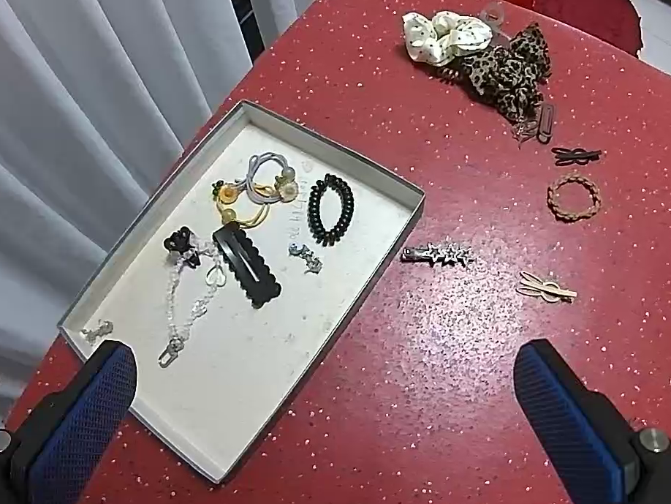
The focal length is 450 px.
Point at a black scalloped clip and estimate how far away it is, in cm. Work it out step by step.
Pixel: (246, 263)
Endpoints: (222, 225), (270, 301)
Size in the image = √((270 − 222)² + (301 − 225)²) = 90 px
Real size ≈ 8.1 cm
Distance = focal length × real size ÷ size in the image = 450 × 8.1 ÷ 90 = 40.5 cm
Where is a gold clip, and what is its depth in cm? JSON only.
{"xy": [545, 287], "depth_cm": 35.3}
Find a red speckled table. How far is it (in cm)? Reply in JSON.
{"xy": [480, 412], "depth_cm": 31.8}
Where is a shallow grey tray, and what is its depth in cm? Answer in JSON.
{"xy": [220, 471], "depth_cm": 31.2}
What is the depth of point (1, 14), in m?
0.325
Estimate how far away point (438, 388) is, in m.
0.332
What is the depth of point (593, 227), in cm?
37.4
